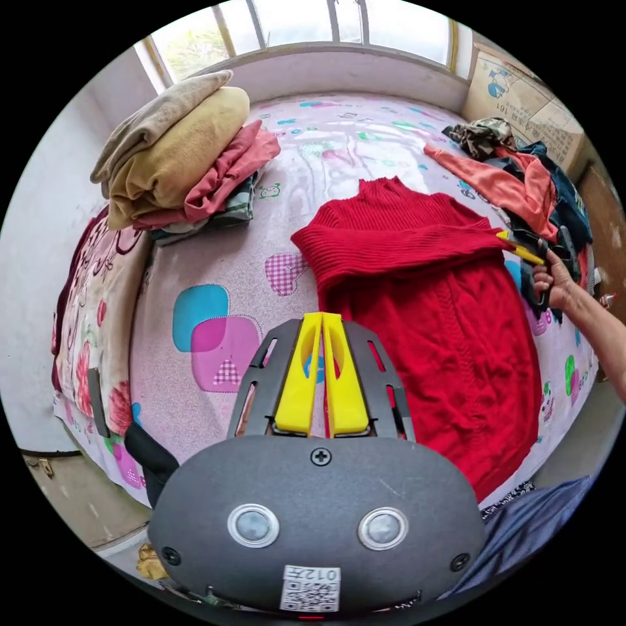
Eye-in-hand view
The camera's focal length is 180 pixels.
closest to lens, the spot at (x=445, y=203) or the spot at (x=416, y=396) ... The spot at (x=416, y=396)
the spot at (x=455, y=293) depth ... 10.9 inches
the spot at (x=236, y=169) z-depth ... 11.0 inches
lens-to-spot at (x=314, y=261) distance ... 10.5 inches
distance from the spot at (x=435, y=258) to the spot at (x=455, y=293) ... 2.9 inches
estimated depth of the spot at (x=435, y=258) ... 10.7 inches
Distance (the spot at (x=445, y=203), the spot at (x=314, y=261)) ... 14.6 inches
